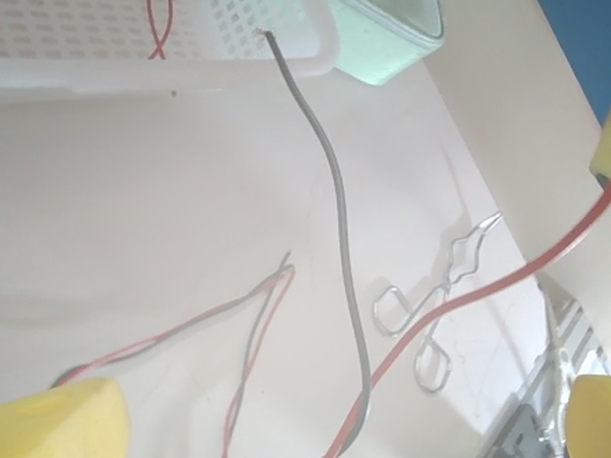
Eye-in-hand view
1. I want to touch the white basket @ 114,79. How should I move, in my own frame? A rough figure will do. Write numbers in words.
left: four inches / up: zero inches / forward: eight inches
